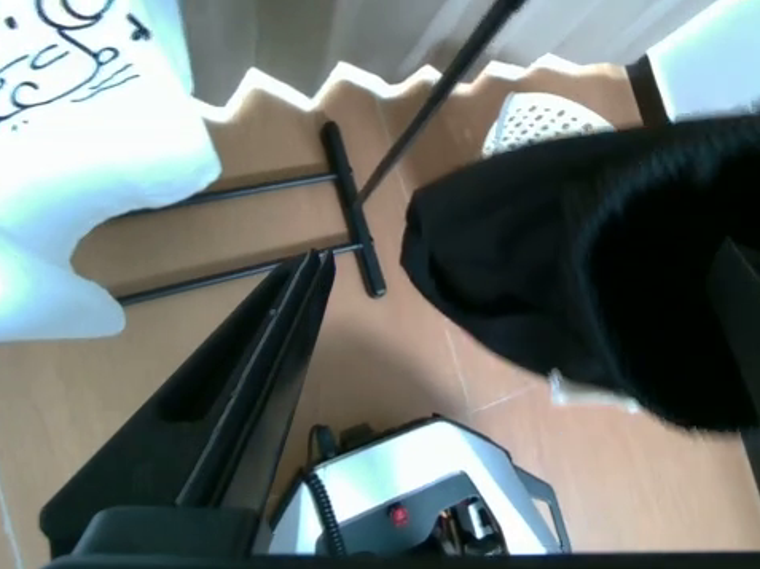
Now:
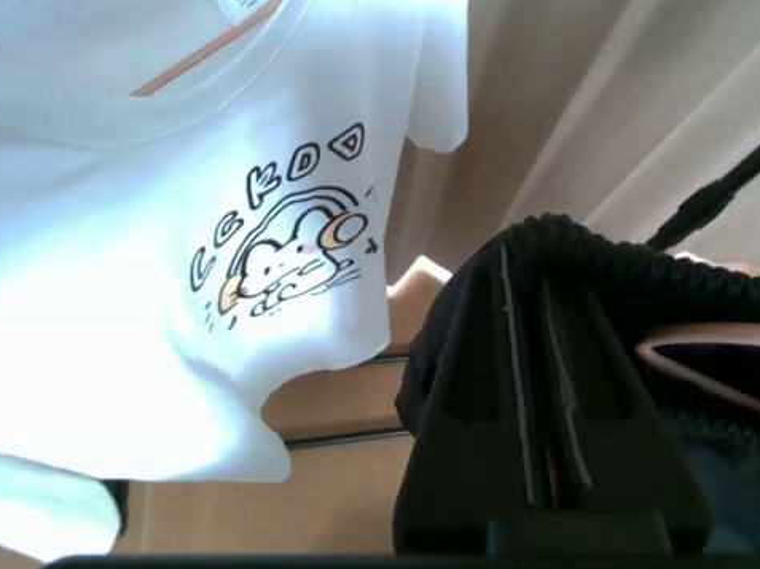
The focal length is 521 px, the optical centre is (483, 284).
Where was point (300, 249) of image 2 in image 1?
[12, 24]
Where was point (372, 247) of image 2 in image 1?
[139, 31]
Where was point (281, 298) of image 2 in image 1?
[20, 105]
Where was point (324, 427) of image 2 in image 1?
[173, 276]
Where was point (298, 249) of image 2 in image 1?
[9, 23]
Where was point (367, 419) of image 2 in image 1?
[218, 261]
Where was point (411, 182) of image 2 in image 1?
out of view
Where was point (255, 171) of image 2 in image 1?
out of view
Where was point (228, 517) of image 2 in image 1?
[82, 382]
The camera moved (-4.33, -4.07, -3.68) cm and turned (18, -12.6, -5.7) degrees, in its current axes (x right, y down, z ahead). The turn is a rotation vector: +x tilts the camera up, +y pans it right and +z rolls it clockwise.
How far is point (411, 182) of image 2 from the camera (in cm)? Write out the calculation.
In image 1: out of view, so can't triangulate
Depth by eye ≈ 85.8 cm
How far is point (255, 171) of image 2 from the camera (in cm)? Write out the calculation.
In image 1: out of view, so can't triangulate
Depth by eye ≈ 33.8 cm
